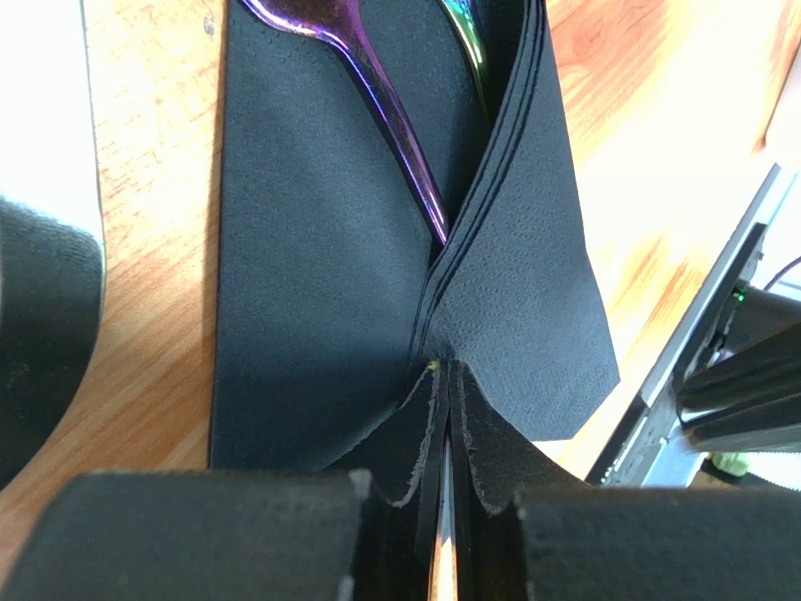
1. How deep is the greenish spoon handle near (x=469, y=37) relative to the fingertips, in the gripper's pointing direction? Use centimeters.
3.5 centimeters more.
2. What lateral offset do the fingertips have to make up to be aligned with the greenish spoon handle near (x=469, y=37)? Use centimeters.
0.4 centimeters right.
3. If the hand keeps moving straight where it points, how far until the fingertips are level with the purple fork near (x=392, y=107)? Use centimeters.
1.4 centimeters.
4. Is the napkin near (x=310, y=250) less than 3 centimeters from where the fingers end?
No
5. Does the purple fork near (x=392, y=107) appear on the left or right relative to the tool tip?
Easy: left.
